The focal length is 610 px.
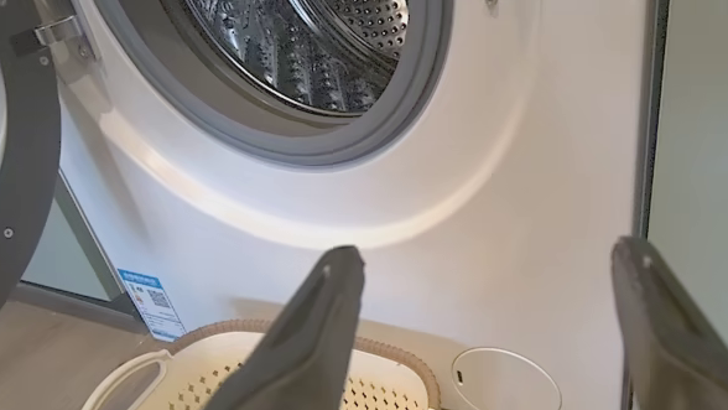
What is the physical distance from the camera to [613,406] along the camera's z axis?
0.520 meters

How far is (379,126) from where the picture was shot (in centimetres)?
48.7

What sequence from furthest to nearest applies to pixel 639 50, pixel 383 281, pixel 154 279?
1. pixel 154 279
2. pixel 383 281
3. pixel 639 50

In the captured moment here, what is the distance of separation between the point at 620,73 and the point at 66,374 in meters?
0.813

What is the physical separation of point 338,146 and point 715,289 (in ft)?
1.029

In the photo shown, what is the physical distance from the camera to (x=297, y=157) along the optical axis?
0.552m

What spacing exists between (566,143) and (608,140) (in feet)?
0.093

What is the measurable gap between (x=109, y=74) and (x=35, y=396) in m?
0.478

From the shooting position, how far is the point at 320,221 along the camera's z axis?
57.8 centimetres

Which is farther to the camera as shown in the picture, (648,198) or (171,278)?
(171,278)

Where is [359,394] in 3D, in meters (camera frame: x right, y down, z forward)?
(-0.002, 0.181, 0.602)

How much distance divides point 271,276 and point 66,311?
1.674 feet

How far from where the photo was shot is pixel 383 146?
50.0 centimetres

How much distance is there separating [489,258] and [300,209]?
190 mm

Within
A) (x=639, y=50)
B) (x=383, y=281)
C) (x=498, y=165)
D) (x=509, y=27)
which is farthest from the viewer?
(x=383, y=281)

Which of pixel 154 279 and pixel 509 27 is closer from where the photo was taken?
pixel 509 27

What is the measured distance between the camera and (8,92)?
1.776 ft

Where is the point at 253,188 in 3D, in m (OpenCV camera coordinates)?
(-0.100, -0.015, 0.599)

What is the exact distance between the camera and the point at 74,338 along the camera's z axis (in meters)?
0.950

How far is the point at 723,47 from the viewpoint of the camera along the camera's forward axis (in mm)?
309

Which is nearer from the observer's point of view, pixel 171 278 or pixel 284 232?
pixel 284 232

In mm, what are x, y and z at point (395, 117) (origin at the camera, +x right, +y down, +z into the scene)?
(24, -67, 471)

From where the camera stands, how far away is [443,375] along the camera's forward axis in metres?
0.605
